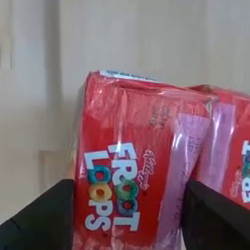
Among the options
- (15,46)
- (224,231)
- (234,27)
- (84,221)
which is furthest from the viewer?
(234,27)

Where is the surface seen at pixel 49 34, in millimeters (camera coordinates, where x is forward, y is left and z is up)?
(278, 66, 78)

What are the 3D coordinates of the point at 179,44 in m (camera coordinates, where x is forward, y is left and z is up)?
(0.300, -0.048, 0.072)

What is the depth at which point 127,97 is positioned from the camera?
104 millimetres

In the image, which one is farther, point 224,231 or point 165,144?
point 165,144

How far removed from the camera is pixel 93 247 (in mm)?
101

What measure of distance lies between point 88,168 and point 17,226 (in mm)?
37

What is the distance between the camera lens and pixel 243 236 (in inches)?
2.71

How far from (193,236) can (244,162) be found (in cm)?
5.3

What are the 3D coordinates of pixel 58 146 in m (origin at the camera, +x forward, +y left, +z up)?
(0.281, 0.059, -0.019)

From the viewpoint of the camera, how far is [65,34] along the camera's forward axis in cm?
27.3

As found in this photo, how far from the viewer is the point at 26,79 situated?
0.894ft

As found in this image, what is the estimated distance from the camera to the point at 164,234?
106mm

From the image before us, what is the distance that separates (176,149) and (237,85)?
23.7 centimetres

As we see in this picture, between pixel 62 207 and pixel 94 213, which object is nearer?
pixel 62 207

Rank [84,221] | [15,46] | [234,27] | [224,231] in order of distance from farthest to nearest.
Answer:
[234,27], [15,46], [84,221], [224,231]

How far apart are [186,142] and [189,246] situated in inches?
1.27

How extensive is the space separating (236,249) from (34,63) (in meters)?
0.24

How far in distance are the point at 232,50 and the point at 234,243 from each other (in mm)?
275

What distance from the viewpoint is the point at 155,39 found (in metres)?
0.29

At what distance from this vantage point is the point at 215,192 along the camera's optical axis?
9.5 cm

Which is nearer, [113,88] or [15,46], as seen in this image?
[113,88]

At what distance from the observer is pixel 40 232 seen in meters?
0.07
